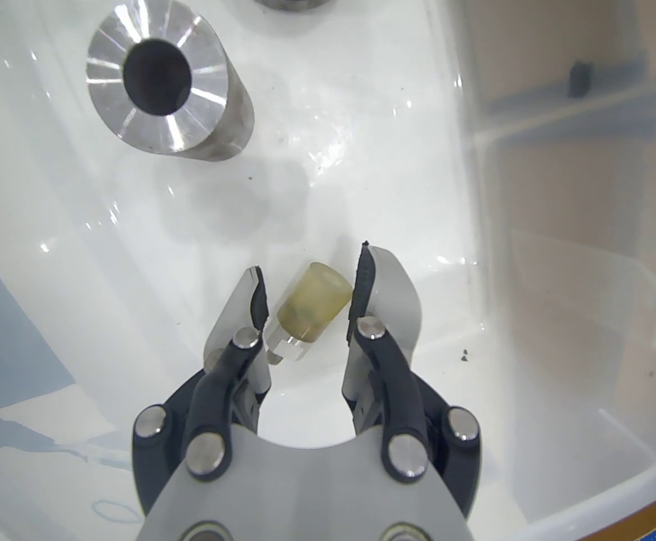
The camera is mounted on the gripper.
> Of the two, the surface at x=55, y=291 and the surface at x=345, y=419, which one is farther back?
a. the surface at x=345, y=419
b. the surface at x=55, y=291
a. the surface at x=345, y=419
> Depth reading at the surface at x=345, y=527?
a. 9 millimetres
b. 27 millimetres
c. 47 millimetres
d. 16 millimetres
c. 47 millimetres
> Determine whether the surface at x=358, y=130 is located at a distance greater than 220 millimetres from the camera.
a. Yes
b. No
b. No
> Tell me the distance from the viewpoint to the surface at x=279, y=194.
a. 127 millimetres
b. 26 millimetres
c. 58 millimetres
d. 12 millimetres
a. 127 millimetres
> Would the surface at x=399, y=240 be more than 200 millimetres from the camera in this shot?
a. No
b. Yes
a. No
